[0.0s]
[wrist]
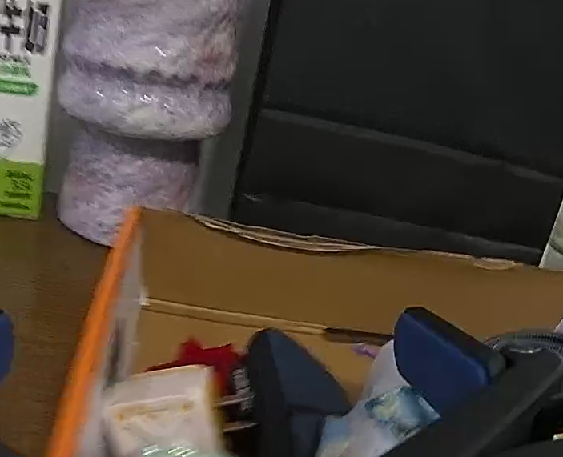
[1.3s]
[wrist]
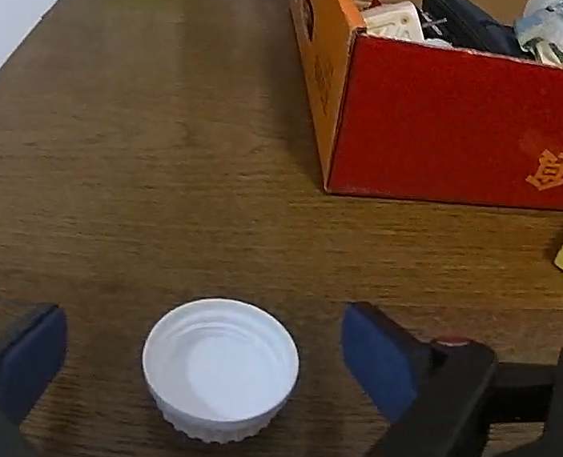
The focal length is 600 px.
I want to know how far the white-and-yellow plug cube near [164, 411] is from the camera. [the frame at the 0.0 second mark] Looks like 22.2 centimetres.
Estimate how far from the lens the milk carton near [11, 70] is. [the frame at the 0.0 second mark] 39.8 centimetres or so.
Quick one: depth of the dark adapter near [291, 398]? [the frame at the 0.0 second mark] Maybe 23.5 centimetres.
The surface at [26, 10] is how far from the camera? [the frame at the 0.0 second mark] Depth: 38.3 centimetres.
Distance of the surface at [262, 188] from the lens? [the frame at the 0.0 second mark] 43.2 centimetres from the camera.
